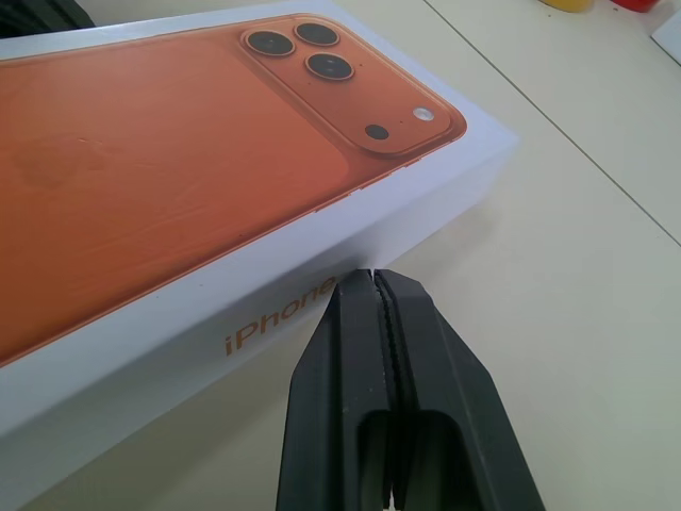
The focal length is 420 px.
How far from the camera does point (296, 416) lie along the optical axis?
62 mm

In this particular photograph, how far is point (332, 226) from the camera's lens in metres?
0.09

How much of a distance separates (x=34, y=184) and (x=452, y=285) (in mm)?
125

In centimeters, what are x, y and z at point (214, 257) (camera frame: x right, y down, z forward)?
(-2.4, 0.0, 8.3)

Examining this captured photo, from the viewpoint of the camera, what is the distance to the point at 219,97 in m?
0.12

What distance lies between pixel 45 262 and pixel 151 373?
0.03 meters

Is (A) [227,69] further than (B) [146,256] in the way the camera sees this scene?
Yes

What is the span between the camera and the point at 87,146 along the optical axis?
96mm

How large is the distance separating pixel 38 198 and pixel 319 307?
2.58 inches

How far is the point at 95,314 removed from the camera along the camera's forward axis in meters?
0.07

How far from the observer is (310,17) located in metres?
0.15

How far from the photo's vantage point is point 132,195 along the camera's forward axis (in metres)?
0.09

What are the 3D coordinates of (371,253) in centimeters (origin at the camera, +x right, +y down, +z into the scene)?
(0.9, 0.0, 10.7)

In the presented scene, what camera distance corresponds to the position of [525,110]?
0.23 m

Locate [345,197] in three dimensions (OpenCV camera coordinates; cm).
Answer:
(0.3, -1.4, 10.0)

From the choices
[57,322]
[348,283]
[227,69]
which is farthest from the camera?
[227,69]

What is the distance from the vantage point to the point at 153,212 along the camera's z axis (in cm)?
8.9

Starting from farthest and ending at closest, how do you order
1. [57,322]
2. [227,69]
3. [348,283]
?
[227,69] → [348,283] → [57,322]

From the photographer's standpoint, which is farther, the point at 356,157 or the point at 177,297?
the point at 356,157

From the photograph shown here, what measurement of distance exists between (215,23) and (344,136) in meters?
0.06

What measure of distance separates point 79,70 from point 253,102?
0.149 ft

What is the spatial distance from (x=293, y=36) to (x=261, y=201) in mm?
79

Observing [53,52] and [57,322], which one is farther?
[53,52]
